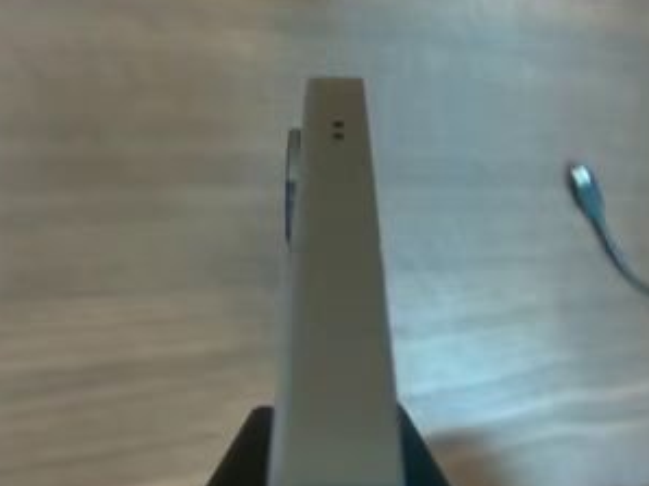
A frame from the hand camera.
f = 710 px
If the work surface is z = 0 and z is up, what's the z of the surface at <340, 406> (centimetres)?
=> 20.8cm.
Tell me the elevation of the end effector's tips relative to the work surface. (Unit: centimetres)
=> 19.0cm.
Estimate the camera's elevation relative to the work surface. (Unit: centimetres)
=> 25.8cm.
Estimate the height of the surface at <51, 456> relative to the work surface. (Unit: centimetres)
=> 0.0cm.
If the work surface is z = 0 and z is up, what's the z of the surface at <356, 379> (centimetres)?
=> 20.5cm.
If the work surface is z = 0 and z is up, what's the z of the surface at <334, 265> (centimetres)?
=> 19.0cm.
